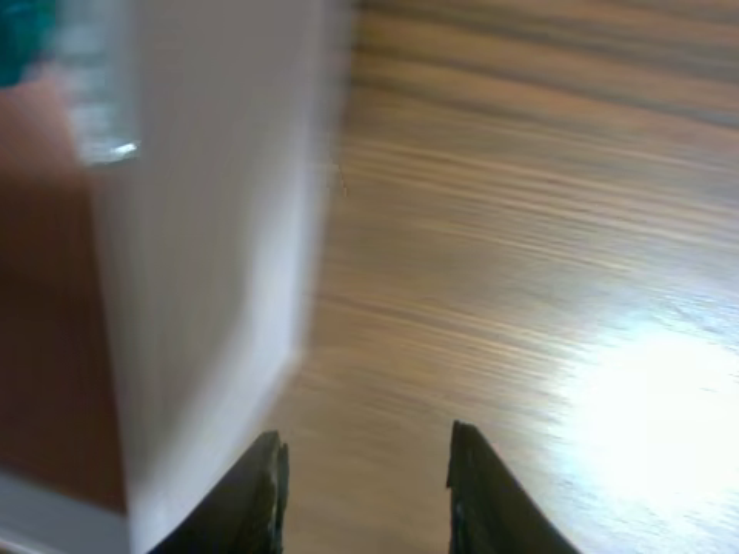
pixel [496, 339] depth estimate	16.3 cm
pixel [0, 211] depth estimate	17.9 cm
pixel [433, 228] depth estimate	15.1 cm
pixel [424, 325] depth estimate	16.7 cm
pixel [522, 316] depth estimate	15.7 cm
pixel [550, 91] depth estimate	12.9 cm
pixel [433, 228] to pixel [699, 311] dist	7.9 cm
